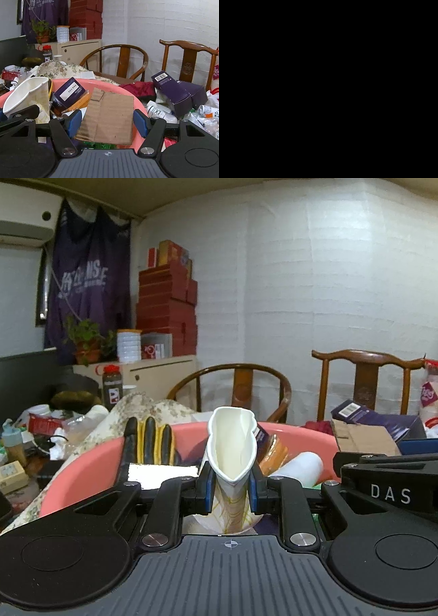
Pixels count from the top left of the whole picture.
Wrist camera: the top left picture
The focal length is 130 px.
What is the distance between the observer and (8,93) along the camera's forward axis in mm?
294

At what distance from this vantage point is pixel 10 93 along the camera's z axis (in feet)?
0.97

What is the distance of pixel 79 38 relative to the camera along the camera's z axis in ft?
4.15

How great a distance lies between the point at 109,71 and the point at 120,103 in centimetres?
151.9

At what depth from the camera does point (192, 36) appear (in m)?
1.05

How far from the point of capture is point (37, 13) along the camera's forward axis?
1.27 m

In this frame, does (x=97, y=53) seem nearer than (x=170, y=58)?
No

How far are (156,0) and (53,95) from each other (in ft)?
4.52

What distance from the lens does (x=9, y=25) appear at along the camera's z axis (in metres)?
1.11

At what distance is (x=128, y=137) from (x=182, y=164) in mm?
85

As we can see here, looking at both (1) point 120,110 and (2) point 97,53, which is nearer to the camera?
(1) point 120,110

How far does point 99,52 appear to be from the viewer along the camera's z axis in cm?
144.9

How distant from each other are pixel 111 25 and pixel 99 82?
1.33m

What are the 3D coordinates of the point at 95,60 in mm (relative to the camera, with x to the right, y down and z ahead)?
(-151, -324, 1476)

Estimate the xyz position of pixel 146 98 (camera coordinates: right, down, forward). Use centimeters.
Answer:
(12.8, 3.3, 45.4)

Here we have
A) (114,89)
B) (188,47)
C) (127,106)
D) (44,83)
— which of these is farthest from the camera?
(188,47)

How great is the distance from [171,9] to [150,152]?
1.42 metres

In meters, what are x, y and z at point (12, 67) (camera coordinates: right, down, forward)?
(-0.588, -0.119, 0.653)

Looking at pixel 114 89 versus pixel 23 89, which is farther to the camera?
pixel 114 89

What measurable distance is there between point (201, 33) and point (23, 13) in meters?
1.98

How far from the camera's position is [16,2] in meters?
1.07

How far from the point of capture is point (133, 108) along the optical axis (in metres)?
0.15

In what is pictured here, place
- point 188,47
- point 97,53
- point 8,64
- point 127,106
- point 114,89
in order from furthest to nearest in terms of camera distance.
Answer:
point 97,53, point 8,64, point 188,47, point 114,89, point 127,106
